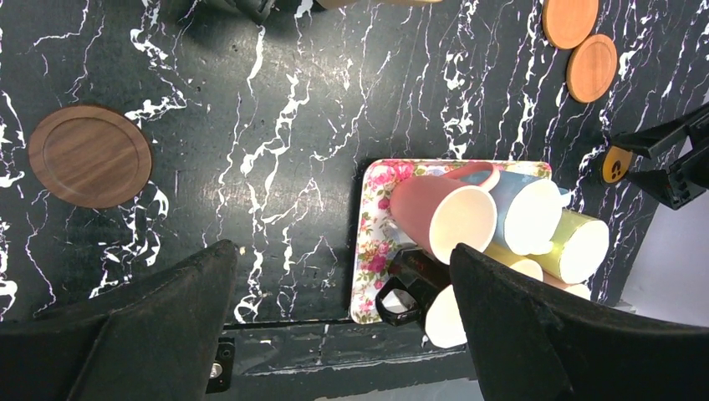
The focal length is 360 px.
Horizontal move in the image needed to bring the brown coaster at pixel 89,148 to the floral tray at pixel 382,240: right.
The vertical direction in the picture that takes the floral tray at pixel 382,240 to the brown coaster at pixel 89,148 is up.
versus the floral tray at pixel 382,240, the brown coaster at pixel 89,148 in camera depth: closer
